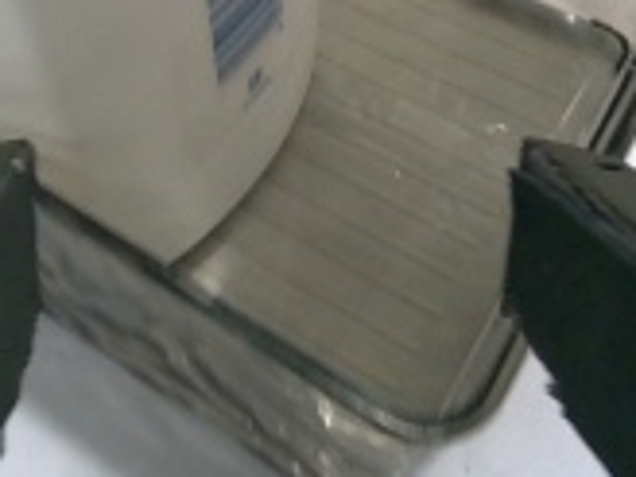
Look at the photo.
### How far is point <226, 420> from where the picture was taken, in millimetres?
171

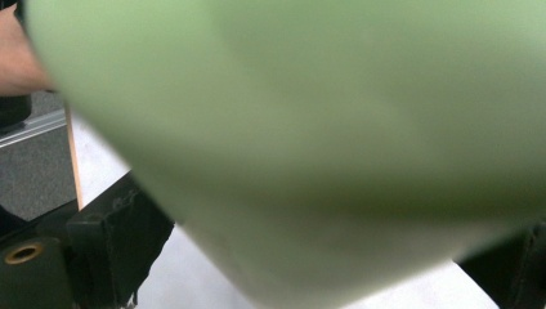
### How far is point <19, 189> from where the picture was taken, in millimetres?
956

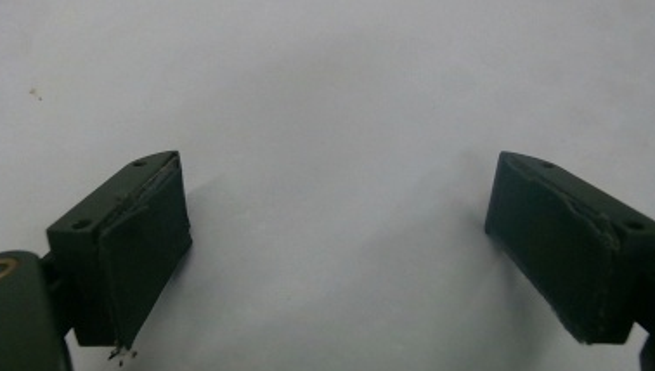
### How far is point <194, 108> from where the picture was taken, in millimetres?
116

